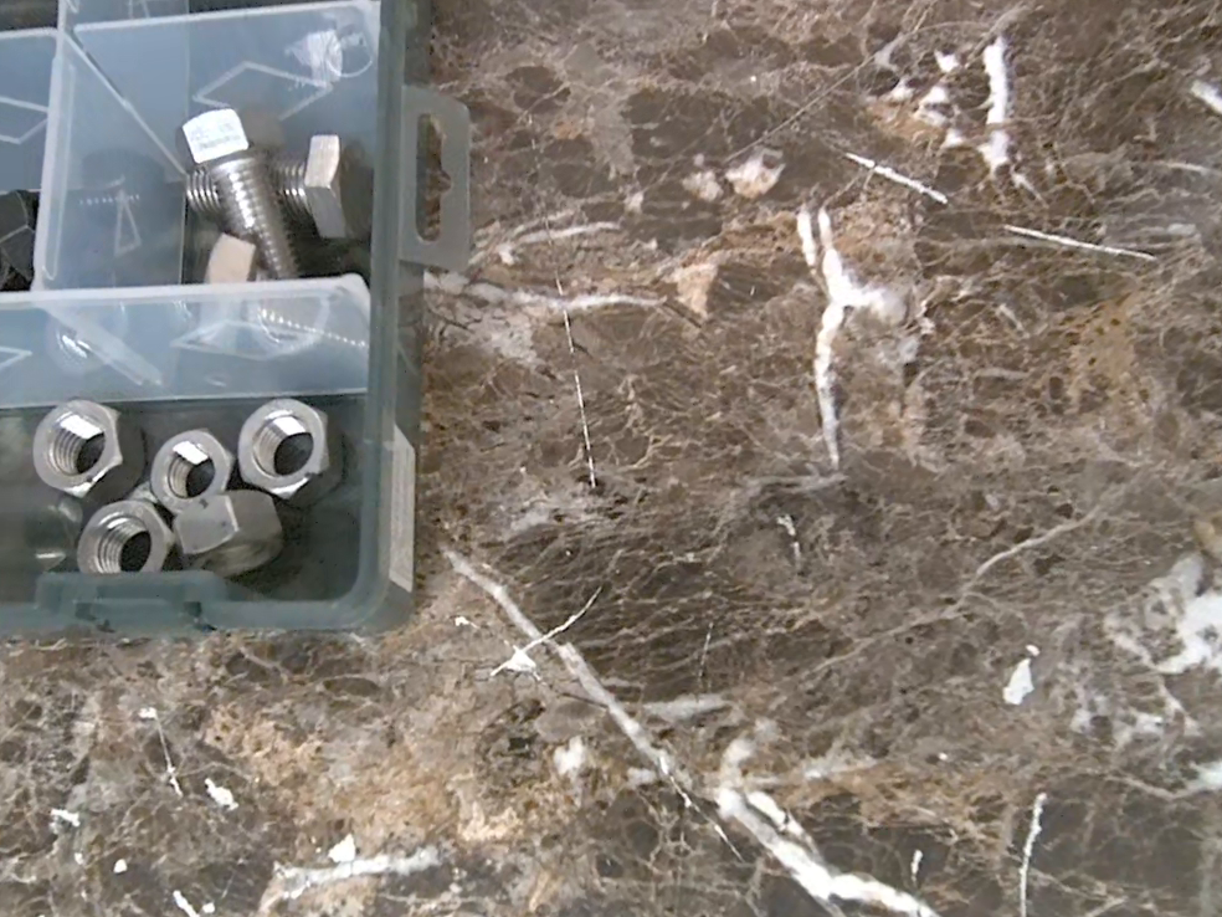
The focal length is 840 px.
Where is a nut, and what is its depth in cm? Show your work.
Location: (286, 434)
Edges: (244, 426), (340, 476)
Size in pixels = sqrt((340 - 244)^2 + (476 - 426)^2) = 108 px
Real size: about 2.8 cm
Distance = focal length * real size / size in pixels = 840 * 2.8 / 108 = 21.8 cm
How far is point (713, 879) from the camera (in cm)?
20.5
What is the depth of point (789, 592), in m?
0.217
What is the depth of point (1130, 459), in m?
0.217
